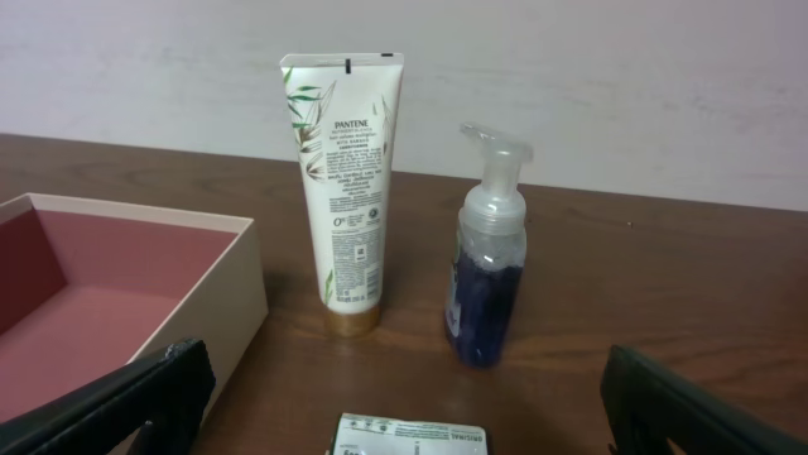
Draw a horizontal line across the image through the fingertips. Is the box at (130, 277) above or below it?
The box at (130, 277) appears above the fingertips in the image.
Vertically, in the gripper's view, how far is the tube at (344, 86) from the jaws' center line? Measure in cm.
Seen from the wrist camera, the tube sits off the gripper axis vertically, at 4.6 cm up.
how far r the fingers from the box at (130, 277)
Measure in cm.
Right now, the box at (130, 277) is 34.4 cm from the gripper tips.
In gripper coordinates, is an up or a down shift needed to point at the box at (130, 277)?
In the gripper frame, pointing straight at the box at (130, 277) requires the gripper to move down.
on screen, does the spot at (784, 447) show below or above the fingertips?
The spot at (784, 447) appears below the fingertips in the picture.
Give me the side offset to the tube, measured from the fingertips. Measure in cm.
The side-to-side move that centers the gripper on the tube is 3.4 cm to the left.
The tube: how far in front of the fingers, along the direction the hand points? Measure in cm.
The along-axis distance from the fingertips to the tube works out to 17.8 cm.
